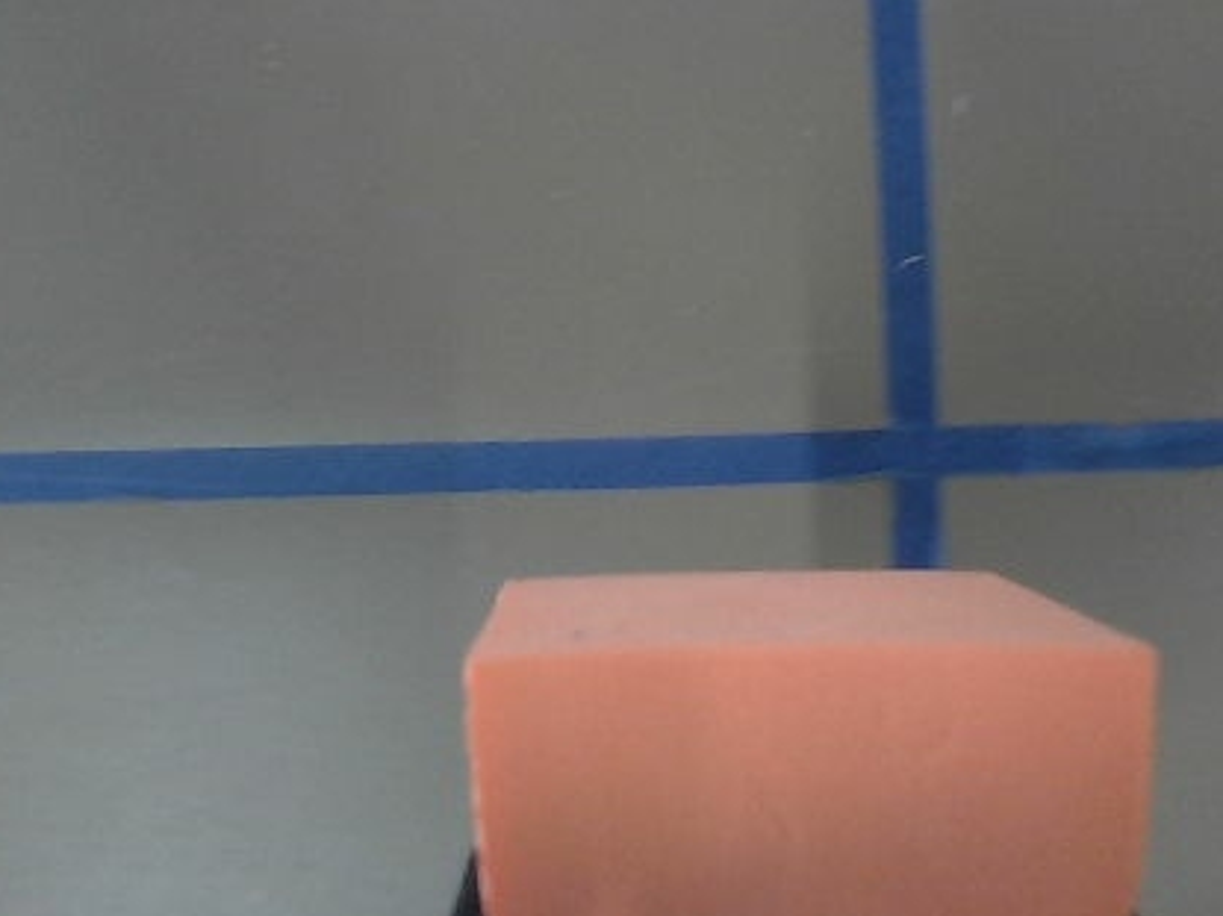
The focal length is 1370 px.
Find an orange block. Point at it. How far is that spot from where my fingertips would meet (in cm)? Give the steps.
Where the fingertips would meet: pixel (777, 915), depth ≈ 16.0 cm
Orange block: pixel (817, 817), depth ≈ 12.1 cm
Forward = object depth − fingertip depth = 12.1 − 16.0 = -3.9 cm
Right of the fingertips ≈ 0.1 cm
Down from the fingertips ≈ -2.3 cm
Straight-line distance = √(forward² + right² + down²) = √((-3.9)² + 0.1² + (-2.3)²) = 4.5 cm
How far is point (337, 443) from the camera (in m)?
0.269
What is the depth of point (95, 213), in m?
0.270
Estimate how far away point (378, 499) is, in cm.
26.9
